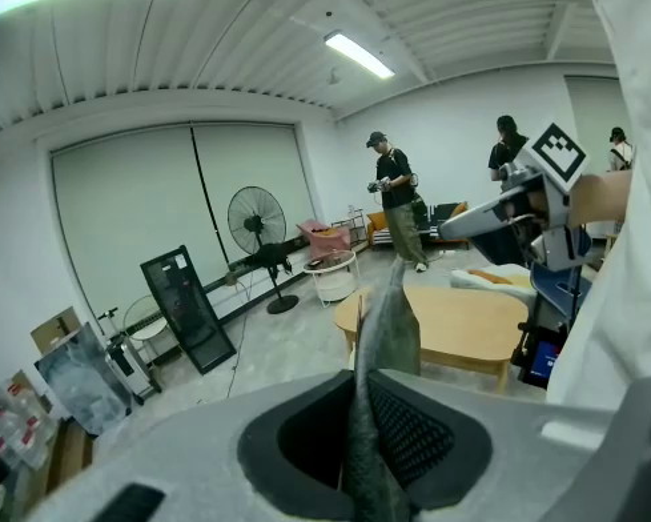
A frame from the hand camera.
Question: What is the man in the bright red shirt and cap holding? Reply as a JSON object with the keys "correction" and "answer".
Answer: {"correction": "The man in the cap is wearing a black shirt, not a bright red one.", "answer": "He is holding a device in his hands."}

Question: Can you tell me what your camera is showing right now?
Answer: A wide-angle view of a white-walled room where several people stand among furniture and a standing fan, with a gripper holding a long greenish-grey object in the foreground.

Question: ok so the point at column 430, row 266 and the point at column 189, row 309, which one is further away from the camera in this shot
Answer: the point at column 430, row 266

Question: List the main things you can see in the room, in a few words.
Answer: Fan, tables, people, window blinds, chairs, ceiling light

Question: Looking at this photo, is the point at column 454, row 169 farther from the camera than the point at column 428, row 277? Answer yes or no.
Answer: yes

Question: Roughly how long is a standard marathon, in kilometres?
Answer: A standard marathon is about 42.2 kilometres long.

